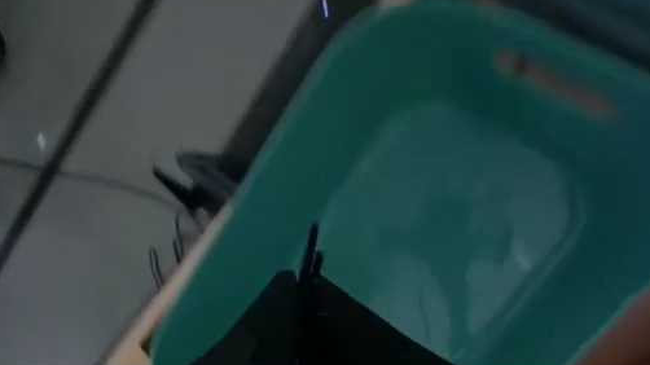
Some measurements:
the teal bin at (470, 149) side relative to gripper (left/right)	right
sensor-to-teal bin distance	281 mm
